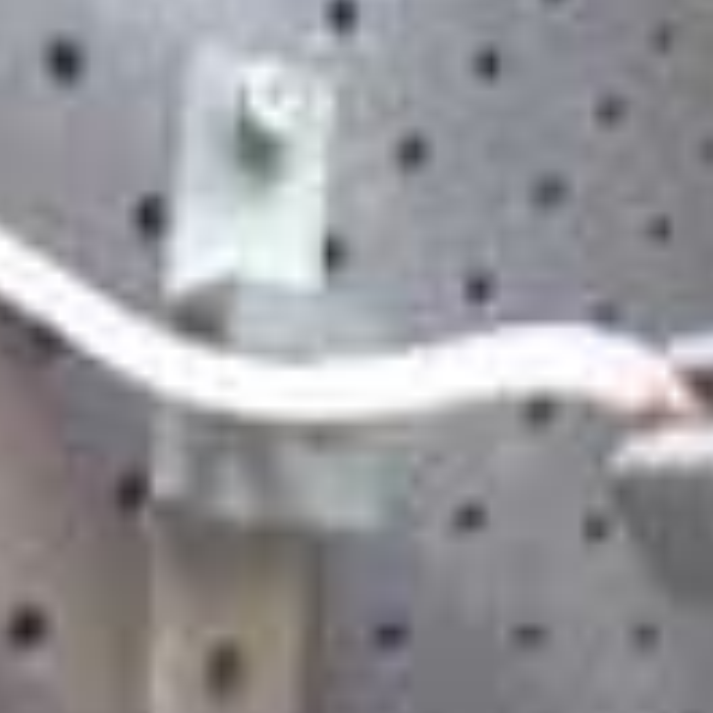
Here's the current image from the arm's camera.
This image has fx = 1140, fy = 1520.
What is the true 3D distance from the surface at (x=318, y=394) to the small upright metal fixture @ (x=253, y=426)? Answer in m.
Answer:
about 0.018 meters
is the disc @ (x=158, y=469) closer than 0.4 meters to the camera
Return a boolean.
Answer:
I don't see the disc anywhere in the frame.
